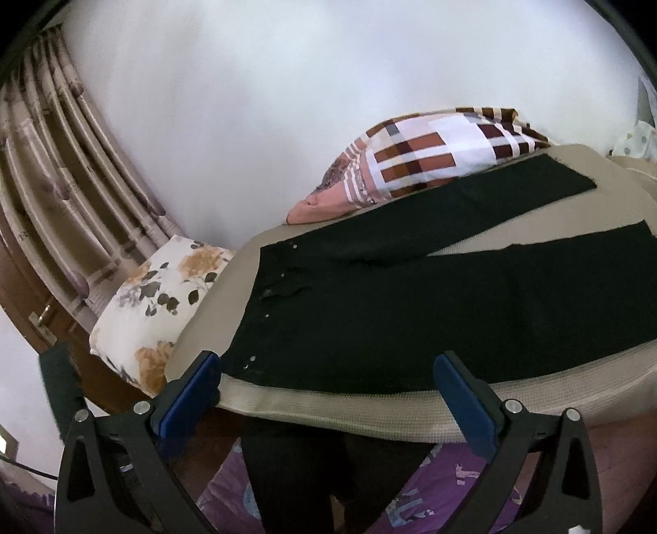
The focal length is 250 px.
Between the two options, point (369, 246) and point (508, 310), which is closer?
point (508, 310)

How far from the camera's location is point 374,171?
0.524m

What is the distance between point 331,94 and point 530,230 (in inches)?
24.64

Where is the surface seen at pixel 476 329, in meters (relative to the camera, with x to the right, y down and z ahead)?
(0.153, 0.051, 0.223)

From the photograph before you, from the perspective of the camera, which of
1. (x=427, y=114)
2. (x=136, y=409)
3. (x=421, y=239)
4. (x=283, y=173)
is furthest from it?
(x=283, y=173)

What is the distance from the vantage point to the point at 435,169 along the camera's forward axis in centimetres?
46.8

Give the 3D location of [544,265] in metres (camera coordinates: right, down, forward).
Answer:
(0.253, -0.016, 0.214)

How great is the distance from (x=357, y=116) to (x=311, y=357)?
2.151 ft

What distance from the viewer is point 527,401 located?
145 mm

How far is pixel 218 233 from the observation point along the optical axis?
1131 mm

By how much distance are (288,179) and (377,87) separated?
1.438 ft

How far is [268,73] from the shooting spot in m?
0.569

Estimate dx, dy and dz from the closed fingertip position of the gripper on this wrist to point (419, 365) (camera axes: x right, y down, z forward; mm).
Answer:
(93, 50, 106)

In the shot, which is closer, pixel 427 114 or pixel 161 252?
pixel 427 114

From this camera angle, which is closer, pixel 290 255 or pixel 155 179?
pixel 290 255

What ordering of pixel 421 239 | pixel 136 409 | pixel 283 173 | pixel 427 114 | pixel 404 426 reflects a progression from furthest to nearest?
pixel 283 173 → pixel 427 114 → pixel 421 239 → pixel 404 426 → pixel 136 409

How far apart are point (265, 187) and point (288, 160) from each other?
15.2cm

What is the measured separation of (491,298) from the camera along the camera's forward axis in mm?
234

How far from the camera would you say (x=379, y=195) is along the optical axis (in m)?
0.546

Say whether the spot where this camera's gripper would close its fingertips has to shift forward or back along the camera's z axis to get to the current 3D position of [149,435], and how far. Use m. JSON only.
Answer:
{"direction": "back", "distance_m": 0.078}

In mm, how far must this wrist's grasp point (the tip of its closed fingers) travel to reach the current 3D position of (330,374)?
172

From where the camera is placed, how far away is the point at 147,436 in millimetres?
50

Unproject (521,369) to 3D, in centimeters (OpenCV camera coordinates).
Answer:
(17.4, 8.0, 16.7)

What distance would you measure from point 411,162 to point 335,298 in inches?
13.47

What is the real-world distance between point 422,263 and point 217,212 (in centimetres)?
97.9

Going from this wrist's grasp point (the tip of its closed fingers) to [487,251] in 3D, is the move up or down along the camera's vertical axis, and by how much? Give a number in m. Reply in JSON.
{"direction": "up", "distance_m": 0.073}

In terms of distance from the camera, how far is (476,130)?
0.413 meters
